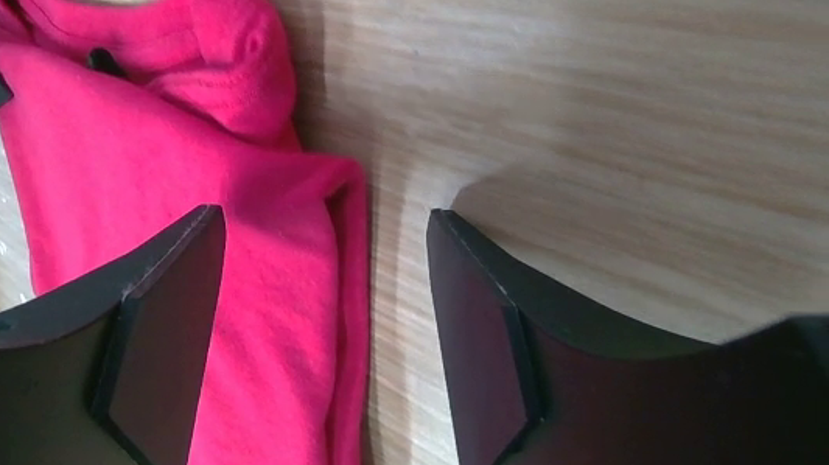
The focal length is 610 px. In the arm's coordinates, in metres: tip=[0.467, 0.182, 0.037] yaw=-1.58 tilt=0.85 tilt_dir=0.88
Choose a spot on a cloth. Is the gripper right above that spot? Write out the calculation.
Cloth: pixel (115, 156)
Where the gripper would land: (350, 207)
Error right in the picture ≈ -0.092 m
Error up in the picture ≈ -0.007 m (measured in the arm's xy plane; from this camera angle, the point appears above the landing spot)
Picture right, in the arm's axes = (cos(yaw), sin(yaw)) = (cos(-1.58), sin(-1.58)) = (-0.009, -1.000)
Picture up, in the arm's axes = (-sin(yaw), cos(yaw)) = (1.000, -0.009)
Move = error right × picture right + error up × picture up = -0.092 × (-0.009, -1.000) + (-0.007) × (1.000, -0.009) = (-0.006, 0.092) m
Target = tip + move = (0.467, 0.182) + (-0.006, 0.092) = (0.461, 0.274) m
Distance to move = √((-0.006)² + 0.092²) = 0.092 m
Lined up (within 0.02 m)? 0.092 ≥ 0.02, so no
